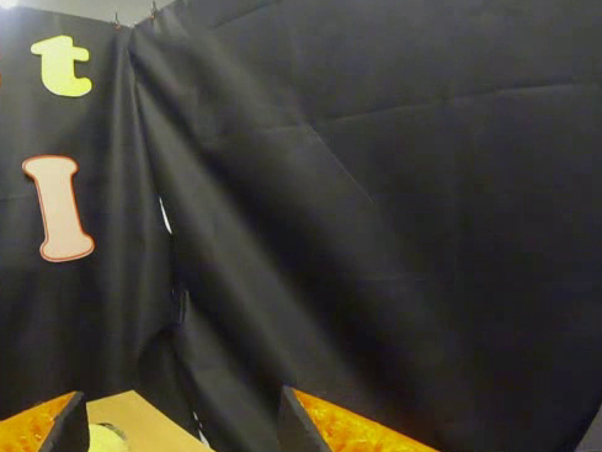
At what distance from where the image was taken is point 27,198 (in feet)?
2.618

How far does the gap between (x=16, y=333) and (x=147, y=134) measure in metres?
0.775

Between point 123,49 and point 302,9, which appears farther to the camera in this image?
point 123,49

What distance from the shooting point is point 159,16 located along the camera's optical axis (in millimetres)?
1096

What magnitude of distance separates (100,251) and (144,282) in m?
0.168

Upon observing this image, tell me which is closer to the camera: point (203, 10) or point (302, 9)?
point (302, 9)

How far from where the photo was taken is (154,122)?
3.644 feet

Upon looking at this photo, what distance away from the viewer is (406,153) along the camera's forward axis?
755 mm

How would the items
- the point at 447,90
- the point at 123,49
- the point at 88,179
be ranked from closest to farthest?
the point at 447,90, the point at 88,179, the point at 123,49

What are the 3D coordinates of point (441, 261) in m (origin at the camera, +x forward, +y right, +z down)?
(0.740, 0.282, 0.075)

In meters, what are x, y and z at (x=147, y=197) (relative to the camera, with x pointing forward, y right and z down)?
(1.105, -0.457, -0.099)

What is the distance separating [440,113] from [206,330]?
0.906 meters

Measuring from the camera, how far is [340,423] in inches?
4.68

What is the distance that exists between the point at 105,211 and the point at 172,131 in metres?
0.340

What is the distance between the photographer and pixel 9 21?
78.9 centimetres

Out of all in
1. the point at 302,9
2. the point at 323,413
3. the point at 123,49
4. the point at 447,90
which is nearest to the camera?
the point at 323,413

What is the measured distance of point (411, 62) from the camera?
0.719 meters

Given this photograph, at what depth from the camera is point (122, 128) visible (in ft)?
3.597

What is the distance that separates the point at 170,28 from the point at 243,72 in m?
0.393

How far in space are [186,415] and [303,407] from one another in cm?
124.6

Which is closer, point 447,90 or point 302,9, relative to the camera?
point 447,90

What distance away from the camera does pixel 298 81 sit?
860 millimetres

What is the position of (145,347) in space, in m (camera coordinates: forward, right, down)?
(1.051, -0.445, 0.420)
